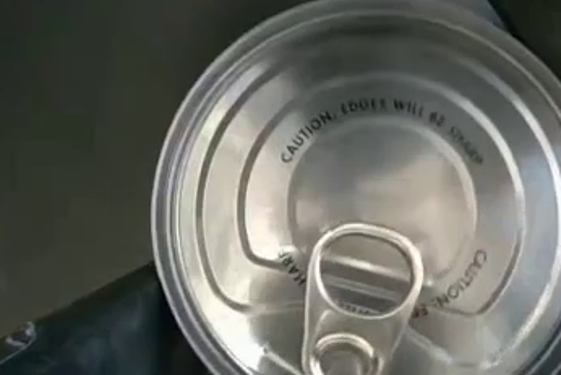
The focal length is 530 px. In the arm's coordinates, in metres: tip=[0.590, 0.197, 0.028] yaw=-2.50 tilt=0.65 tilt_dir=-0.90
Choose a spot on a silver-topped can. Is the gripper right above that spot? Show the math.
Silver-topped can: at (383, 215)
Where the gripper would land: (392, 288)
Gap right in the image ≈ -0.002 m
Gap up in the image ≈ 0.012 m
Image right, in the arm's axes = (cos(yaw), sin(yaw)) = (cos(-2.50), sin(-2.50)) = (-0.801, -0.598)
Image up, in the arm's axes = (-sin(yaw), cos(yaw)) = (0.598, -0.801)
Move = gap right * image right + gap up * image up = -0.002 * (-0.801, -0.598) + 0.012 * (0.598, -0.801) = (0.009, -0.008) m
New position = tip + move = (0.590, 0.197) + (0.009, -0.008) = (0.599, 0.189) m
Length of the move = sqrt(0.009^2 + (-0.008)^2) = 0.012 m
Lined up (within 0.02 m)? 0.012 < 0.02, so yes
